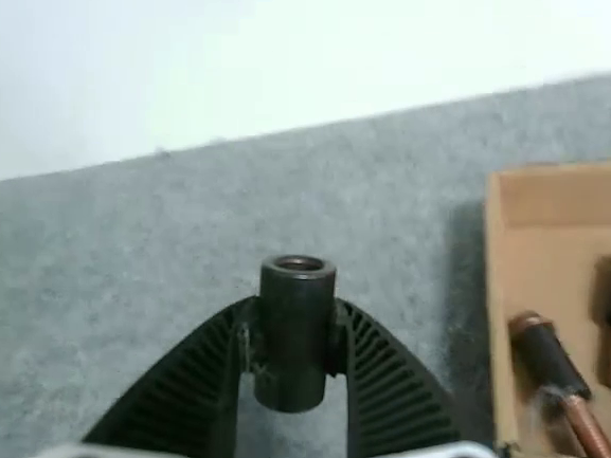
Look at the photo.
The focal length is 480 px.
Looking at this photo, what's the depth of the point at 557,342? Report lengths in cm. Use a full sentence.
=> The camera is separated from the point at 557,342 by 20.1 cm.
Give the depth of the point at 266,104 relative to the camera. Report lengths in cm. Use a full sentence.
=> The estimated depth of the point at 266,104 from the camera is 43.1 cm.
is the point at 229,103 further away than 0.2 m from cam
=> yes
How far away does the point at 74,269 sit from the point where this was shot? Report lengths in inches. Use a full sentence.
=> The z-distance from the camera to the point at 74,269 is 14.6 in.
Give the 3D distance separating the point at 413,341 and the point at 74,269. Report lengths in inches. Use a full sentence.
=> The direct distance between the point at 413,341 and the point at 74,269 works out to 10.4 in.
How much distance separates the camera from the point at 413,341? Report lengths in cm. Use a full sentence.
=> The distance from the camera to the point at 413,341 is 24.3 cm.
